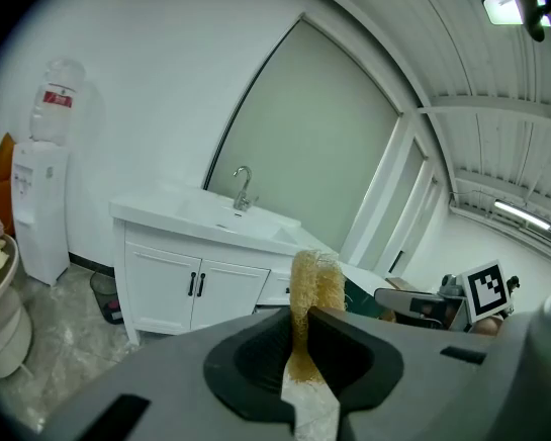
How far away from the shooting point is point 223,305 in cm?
65.4

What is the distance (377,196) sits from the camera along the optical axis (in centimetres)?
149.7

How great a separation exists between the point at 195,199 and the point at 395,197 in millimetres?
2383

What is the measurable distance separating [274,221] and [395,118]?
203.1 centimetres

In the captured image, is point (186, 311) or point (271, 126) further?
point (271, 126)

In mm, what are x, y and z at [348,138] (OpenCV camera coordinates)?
(690, -828, 1313)

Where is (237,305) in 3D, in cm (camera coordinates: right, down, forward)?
(-19.6, 41.2, 67.6)

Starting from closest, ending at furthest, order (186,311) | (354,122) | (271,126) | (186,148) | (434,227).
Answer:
1. (186,311)
2. (186,148)
3. (271,126)
4. (354,122)
5. (434,227)

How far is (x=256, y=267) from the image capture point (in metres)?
0.65

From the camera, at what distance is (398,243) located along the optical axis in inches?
76.22

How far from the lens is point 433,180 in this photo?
6.824 feet

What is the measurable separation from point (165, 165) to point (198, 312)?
0.83 m

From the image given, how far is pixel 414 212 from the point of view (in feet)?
6.05

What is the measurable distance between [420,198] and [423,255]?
159.3 centimetres

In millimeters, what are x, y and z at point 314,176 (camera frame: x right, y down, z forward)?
(349, -403, 1331)

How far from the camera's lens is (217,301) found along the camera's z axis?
0.64 metres

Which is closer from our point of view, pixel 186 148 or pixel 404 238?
pixel 186 148

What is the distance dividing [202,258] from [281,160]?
947mm

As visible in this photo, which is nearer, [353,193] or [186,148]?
[186,148]

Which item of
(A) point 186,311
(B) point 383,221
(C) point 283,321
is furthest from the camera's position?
(B) point 383,221

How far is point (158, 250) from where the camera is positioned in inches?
19.31

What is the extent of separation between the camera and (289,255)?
0.68m

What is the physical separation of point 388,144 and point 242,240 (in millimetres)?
2034
